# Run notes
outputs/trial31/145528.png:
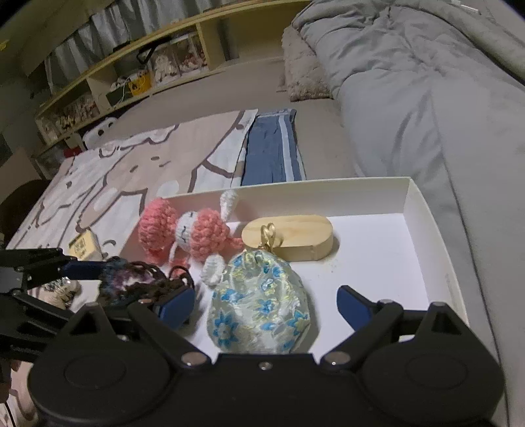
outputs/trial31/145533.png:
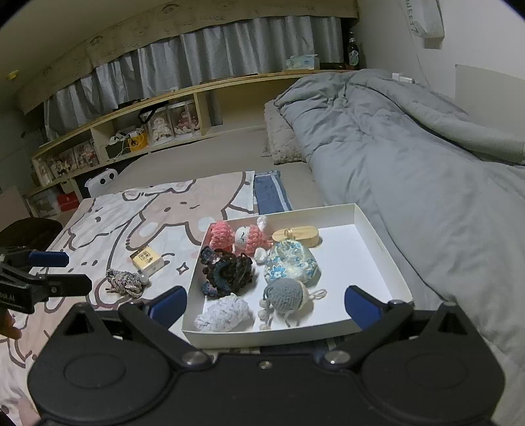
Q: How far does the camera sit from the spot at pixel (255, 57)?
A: 1.225 m
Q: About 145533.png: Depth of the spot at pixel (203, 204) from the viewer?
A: 0.672 m
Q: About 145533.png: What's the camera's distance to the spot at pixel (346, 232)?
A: 0.490 m
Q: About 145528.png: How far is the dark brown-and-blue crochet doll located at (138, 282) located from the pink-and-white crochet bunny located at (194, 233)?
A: 0.074 m
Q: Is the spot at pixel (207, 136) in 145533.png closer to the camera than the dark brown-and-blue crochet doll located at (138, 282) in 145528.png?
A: no
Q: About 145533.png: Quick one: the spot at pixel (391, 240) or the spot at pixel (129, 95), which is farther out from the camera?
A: the spot at pixel (129, 95)
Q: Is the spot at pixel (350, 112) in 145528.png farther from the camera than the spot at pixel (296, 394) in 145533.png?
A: yes
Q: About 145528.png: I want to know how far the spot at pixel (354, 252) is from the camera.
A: 0.233 m
